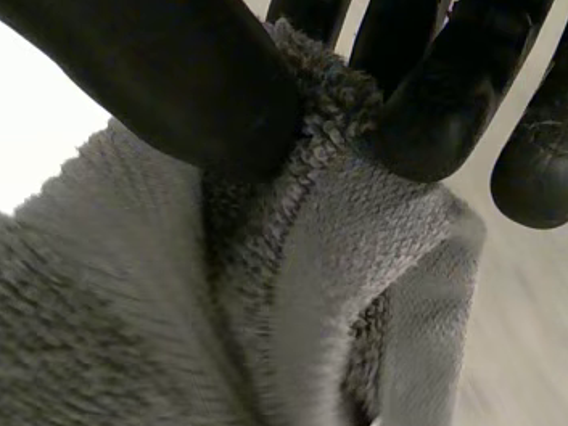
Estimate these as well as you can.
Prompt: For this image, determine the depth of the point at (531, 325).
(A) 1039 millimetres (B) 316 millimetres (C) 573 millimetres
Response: C

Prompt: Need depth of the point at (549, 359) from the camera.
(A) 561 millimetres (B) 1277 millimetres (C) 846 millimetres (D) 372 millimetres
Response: A

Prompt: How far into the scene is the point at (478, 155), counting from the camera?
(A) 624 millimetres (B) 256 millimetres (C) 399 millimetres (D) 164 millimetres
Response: A

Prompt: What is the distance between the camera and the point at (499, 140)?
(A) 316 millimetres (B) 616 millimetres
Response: B

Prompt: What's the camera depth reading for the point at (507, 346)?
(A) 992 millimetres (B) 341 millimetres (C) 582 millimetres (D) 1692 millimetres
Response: C

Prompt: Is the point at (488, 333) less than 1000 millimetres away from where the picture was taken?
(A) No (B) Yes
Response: B

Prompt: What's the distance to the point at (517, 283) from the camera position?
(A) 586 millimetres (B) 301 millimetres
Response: A

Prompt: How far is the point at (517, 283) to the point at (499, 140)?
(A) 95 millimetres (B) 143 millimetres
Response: B

